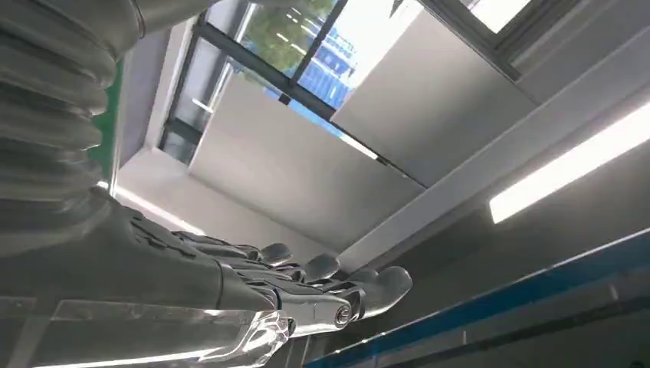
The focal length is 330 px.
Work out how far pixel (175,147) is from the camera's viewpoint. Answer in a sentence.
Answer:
From the viewpoint of this photo, pixel (175,147) is 405.9 centimetres away.
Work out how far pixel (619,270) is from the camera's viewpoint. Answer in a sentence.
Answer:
From the viewpoint of this photo, pixel (619,270) is 136.5 centimetres away.
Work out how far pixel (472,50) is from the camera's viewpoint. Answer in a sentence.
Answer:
From the viewpoint of this photo, pixel (472,50) is 257.6 centimetres away.
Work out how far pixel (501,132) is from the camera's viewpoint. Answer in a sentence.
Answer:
From the viewpoint of this photo, pixel (501,132) is 298.7 centimetres away.
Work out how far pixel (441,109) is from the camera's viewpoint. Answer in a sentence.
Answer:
From the viewpoint of this photo, pixel (441,109) is 293.7 centimetres away.
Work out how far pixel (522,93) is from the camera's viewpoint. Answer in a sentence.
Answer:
From the viewpoint of this photo, pixel (522,93) is 272.1 centimetres away.
